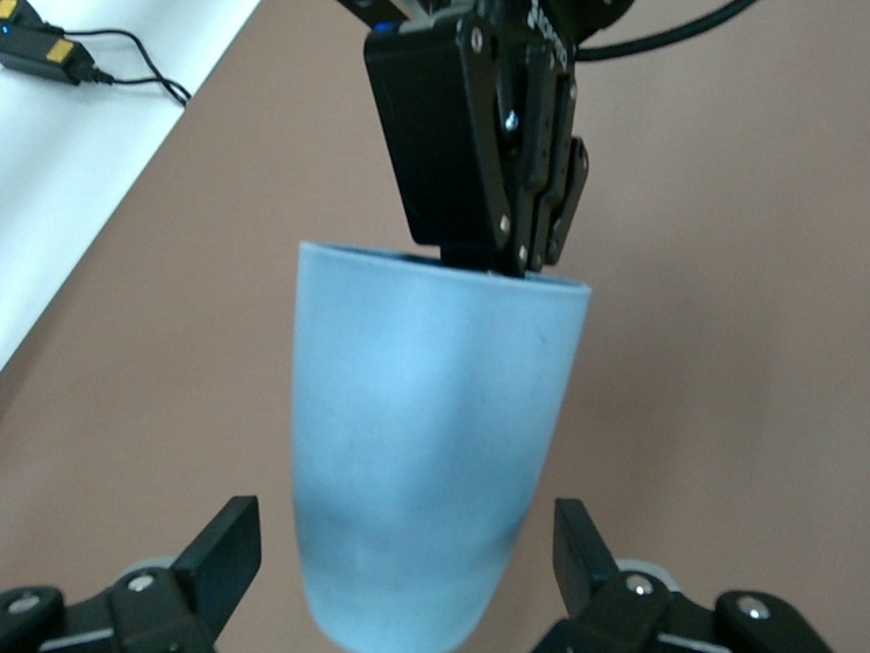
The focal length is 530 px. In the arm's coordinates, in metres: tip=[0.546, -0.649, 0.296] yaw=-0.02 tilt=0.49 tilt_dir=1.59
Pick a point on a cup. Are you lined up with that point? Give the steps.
Cup: pixel (432, 367)
Spot straight below the gripper: (406, 531)
Error right in the image ≈ 0.012 m
Error up in the image ≈ 0.034 m
Image right, in the arm's axes = (cos(yaw), sin(yaw)) = (cos(-0.02), sin(-0.02)) = (1.000, -0.020)
Image up, in the arm's axes = (-sin(yaw), cos(yaw)) = (0.020, 1.000)
Move = error right × image right + error up × image up = 0.012 × (1.000, -0.020) + 0.034 × (0.020, 1.000) = (0.013, 0.034) m
Goal = tip + move = (0.546, -0.649) + (0.013, 0.034) = (0.559, -0.615) m
Distance to move = √(0.013² + 0.034²) = 0.036 m
Lined up (within 0.02 m)? 0.036 ≥ 0.02, so no
